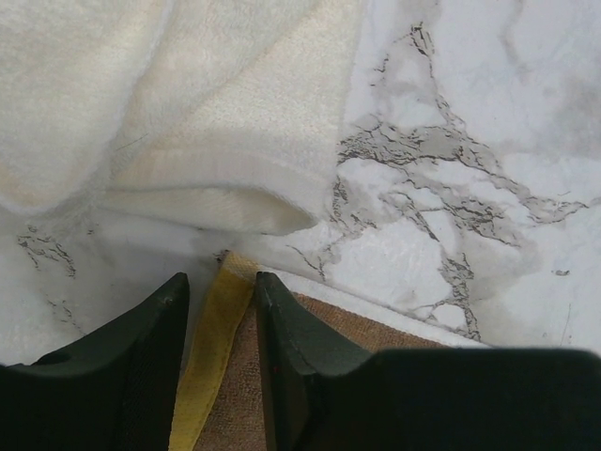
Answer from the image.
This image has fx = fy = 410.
What's the lateral misalignment of the cloth at (x=216, y=425) relative to the jaws, in millimetres? A rough figure will do. Answer: left: 3 mm
Please say whether the towel at (x=139, y=107) lies to the right of the robot's hand. Answer: no
How far does the hand have to reach forward to get level with the towel at (x=139, y=107), in millimetres? A rough figure will do. Answer: around 19 mm
